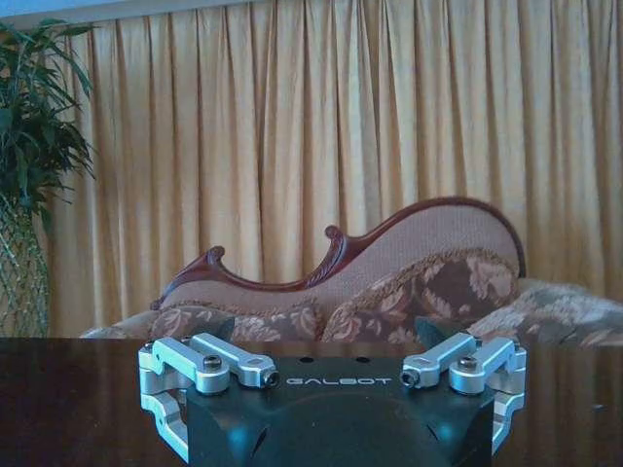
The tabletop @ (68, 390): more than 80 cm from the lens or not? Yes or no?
No.

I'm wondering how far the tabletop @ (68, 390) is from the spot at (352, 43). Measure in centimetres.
Straight line: 226.0 cm.

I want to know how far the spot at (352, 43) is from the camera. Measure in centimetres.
Maybe 220.0 cm.

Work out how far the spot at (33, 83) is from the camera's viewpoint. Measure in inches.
It's roughly 73.7 in from the lens.

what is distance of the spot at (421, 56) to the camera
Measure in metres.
2.188 m from the camera.

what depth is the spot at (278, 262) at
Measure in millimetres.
Roughly 2335 mm.

